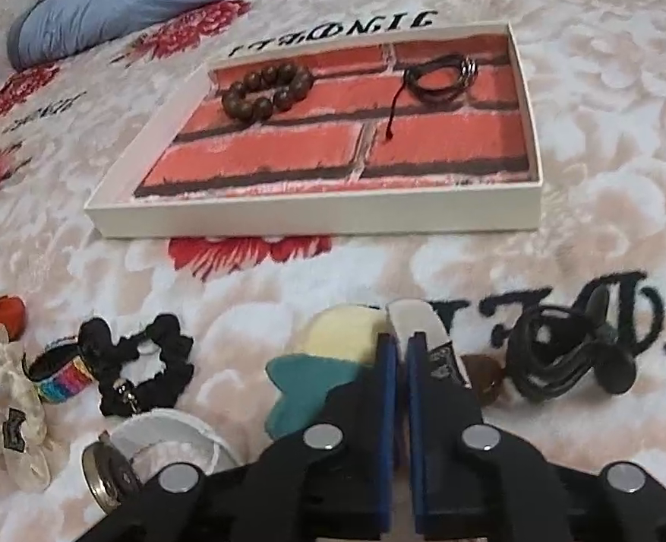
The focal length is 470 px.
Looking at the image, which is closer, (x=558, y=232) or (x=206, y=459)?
(x=206, y=459)

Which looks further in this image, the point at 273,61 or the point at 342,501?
the point at 273,61

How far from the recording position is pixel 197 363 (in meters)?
0.251

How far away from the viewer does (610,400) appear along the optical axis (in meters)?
0.167

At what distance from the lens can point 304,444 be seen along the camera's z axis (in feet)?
0.265

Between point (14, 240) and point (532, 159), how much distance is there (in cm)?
48.4

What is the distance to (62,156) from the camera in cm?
51.2

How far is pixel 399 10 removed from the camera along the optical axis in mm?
520

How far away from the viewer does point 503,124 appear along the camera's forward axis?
0.315 meters

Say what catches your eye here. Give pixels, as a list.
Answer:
- colourful band (63, 375)
- black cord hair tie (564, 348)

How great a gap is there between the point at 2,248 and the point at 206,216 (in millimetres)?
293

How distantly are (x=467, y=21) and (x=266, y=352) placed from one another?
42.9cm

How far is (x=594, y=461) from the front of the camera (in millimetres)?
153

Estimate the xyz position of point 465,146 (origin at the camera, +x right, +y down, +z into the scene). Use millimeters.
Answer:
(91, -87, 309)

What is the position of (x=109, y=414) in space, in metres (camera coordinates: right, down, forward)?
(-0.127, 0.082, 0.234)

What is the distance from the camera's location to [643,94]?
0.286m

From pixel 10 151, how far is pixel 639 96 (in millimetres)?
830

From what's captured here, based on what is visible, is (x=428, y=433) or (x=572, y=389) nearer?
(x=428, y=433)
